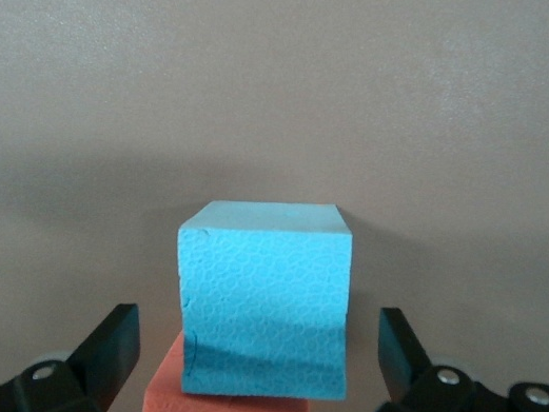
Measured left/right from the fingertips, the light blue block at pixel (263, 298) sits 4 mm right.
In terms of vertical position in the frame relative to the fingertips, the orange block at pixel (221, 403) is further down.
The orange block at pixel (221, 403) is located 36 mm from the end effector's fingertips.
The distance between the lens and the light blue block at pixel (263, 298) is 127 mm.
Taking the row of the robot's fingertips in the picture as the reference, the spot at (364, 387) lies below it.
